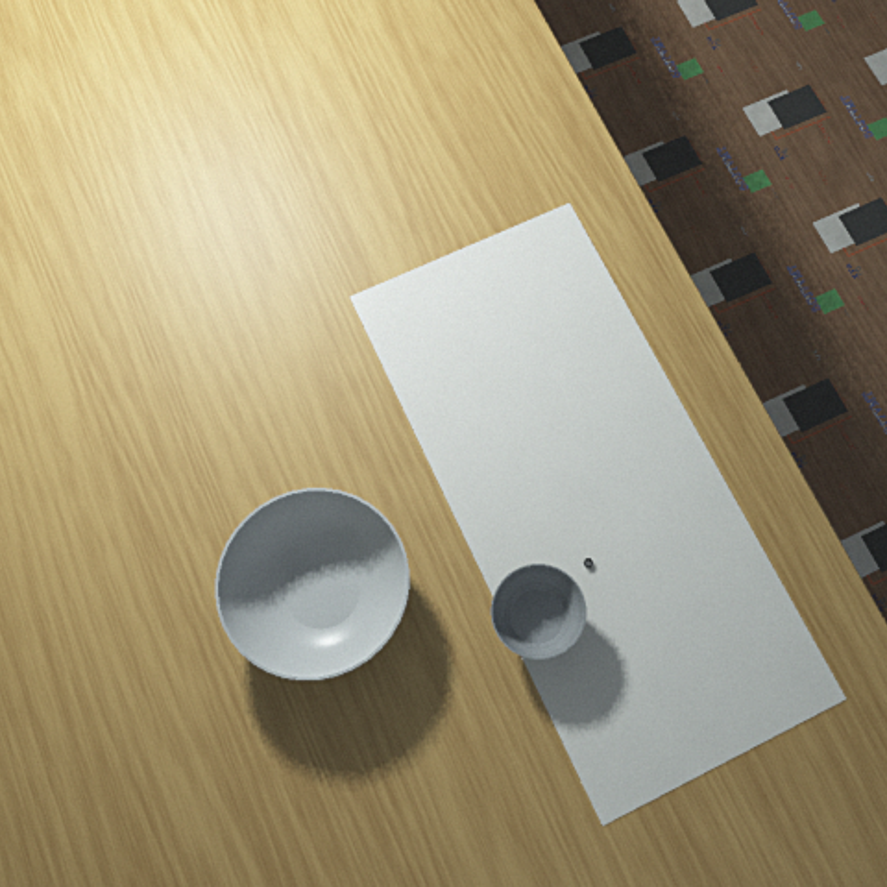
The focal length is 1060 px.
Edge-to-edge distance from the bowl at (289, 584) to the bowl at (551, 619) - 0.087 m
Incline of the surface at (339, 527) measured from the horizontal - 41 degrees
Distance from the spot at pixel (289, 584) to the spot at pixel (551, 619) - 0.286 m
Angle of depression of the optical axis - 73 degrees
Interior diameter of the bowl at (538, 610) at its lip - 0.096 m
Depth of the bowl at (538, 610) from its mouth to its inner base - 0.042 m
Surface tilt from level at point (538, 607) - 0 degrees
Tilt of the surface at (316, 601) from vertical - 90 degrees
